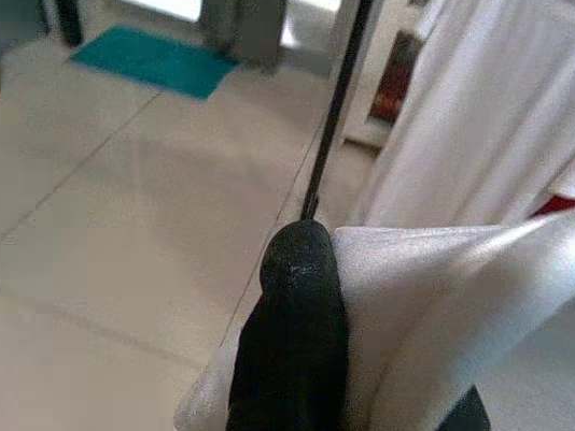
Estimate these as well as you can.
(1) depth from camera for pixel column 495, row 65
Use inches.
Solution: 27.2
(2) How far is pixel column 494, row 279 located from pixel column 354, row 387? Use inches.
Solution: 1.2
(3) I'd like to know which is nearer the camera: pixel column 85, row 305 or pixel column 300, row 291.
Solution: pixel column 300, row 291
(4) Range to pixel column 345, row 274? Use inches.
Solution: 3.2
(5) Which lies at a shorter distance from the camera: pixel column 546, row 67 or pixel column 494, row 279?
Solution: pixel column 494, row 279
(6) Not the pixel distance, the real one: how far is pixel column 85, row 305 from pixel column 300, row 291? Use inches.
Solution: 37.4
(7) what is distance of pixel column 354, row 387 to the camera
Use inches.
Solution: 2.8
